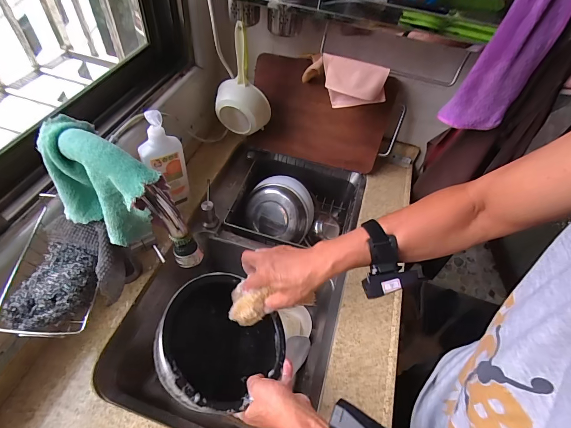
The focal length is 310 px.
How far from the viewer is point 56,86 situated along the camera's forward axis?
0.786 m

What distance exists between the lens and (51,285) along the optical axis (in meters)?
0.349

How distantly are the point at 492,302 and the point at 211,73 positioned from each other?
157.2 centimetres

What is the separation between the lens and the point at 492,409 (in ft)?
0.897

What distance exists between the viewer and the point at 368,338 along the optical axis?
583mm

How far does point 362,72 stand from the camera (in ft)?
2.119

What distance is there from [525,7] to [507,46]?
0.054 m

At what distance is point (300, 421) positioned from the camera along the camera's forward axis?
0.383 m

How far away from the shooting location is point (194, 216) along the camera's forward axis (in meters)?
0.741

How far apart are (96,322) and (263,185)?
480 millimetres

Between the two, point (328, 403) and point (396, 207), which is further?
point (396, 207)

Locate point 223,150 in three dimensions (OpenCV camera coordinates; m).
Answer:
(-0.176, -0.180, 0.881)

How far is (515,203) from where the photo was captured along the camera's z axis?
339 millimetres

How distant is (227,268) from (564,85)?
763 mm

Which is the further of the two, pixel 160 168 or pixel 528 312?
pixel 160 168

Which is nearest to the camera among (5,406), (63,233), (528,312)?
(528,312)

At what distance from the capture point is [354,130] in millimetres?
805

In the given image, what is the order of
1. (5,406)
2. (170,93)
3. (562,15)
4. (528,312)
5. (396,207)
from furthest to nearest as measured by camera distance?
1. (396,207)
2. (170,93)
3. (562,15)
4. (5,406)
5. (528,312)

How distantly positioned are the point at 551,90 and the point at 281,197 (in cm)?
56.2

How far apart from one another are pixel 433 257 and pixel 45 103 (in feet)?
3.010

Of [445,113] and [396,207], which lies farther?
[396,207]

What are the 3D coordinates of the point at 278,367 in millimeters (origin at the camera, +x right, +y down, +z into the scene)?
(-12, 247, 493)

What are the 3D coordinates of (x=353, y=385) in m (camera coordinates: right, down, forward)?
(0.115, 0.293, 0.528)
